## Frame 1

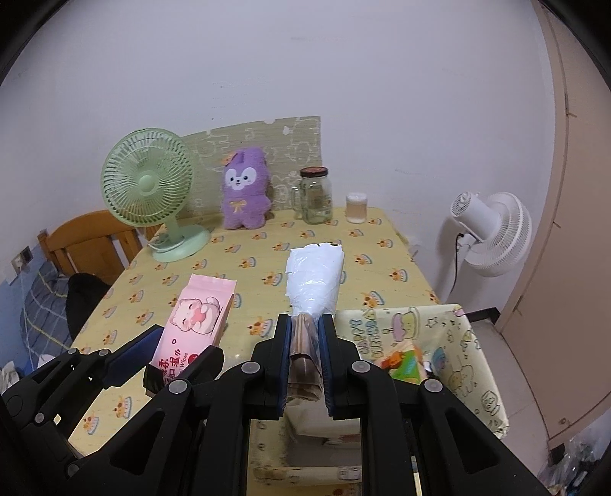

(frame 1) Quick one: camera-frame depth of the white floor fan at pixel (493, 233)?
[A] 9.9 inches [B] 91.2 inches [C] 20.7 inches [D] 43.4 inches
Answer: C
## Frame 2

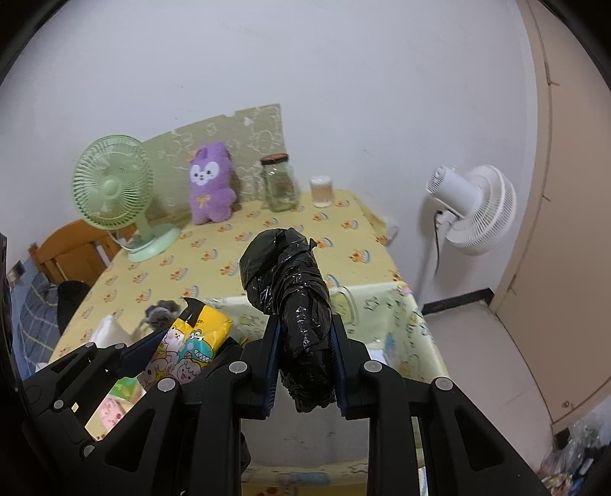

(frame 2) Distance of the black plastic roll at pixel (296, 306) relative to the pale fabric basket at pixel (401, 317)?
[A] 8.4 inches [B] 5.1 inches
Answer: B
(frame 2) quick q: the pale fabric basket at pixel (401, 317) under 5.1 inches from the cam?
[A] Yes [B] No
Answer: B
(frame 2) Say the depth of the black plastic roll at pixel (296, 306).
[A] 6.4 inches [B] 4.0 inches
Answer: B
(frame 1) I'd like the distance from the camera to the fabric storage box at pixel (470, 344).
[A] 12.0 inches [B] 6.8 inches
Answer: B
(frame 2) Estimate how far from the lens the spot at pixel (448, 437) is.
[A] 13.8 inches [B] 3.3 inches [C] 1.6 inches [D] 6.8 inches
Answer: C
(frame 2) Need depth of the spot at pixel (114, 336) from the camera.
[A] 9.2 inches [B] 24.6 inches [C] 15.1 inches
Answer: A
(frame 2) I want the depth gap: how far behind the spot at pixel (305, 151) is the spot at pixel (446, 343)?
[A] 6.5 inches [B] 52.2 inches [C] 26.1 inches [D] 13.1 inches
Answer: D
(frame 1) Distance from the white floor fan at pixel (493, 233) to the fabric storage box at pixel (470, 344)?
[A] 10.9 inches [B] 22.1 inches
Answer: B
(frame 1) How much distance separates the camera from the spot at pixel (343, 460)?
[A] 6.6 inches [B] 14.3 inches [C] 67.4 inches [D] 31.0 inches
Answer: A
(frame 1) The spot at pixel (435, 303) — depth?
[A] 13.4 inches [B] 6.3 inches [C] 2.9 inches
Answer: A
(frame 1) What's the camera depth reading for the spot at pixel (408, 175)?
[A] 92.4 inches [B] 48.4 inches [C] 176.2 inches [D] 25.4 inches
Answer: D
